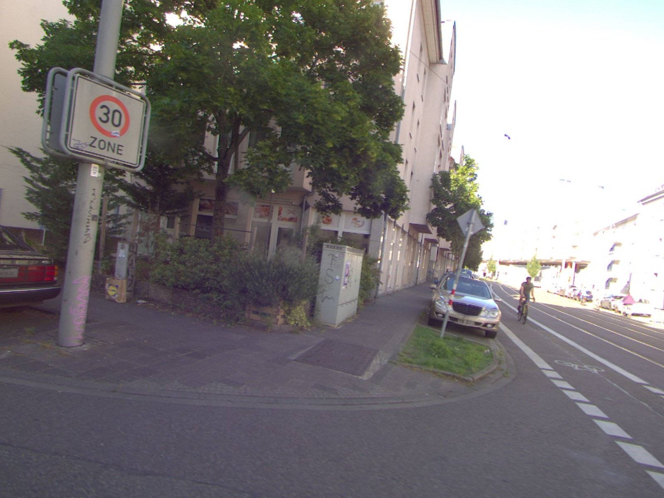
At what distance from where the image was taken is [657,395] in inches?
263

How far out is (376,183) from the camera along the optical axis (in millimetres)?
9273

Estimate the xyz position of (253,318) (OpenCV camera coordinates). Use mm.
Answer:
(-1445, 1241, 7540)

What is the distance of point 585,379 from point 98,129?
8.59 metres

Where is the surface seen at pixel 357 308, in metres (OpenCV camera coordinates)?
(0.64, 1.45, 10.36)

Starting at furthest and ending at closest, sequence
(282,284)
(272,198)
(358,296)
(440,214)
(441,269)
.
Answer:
(441,269) > (440,214) > (358,296) > (272,198) > (282,284)

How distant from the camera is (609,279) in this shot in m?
64.5

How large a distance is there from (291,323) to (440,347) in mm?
2733

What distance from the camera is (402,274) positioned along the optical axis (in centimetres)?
2332

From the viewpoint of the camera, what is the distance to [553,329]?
14.9 metres

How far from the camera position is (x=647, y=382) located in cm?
762

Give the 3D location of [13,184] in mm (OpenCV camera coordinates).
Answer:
(-14503, -2825, 19032)

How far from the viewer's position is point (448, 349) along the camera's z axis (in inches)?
285

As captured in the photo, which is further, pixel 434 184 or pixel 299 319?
pixel 434 184

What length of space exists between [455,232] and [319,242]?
42.9ft

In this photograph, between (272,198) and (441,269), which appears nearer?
(272,198)

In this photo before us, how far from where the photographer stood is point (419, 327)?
10449 millimetres

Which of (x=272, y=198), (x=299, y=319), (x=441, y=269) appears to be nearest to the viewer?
(x=299, y=319)

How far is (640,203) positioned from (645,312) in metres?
15.5

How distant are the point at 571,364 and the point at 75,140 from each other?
951cm

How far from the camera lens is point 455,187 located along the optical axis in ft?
71.0

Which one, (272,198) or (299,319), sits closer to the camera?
(299,319)

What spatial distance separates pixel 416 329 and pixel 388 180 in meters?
3.72
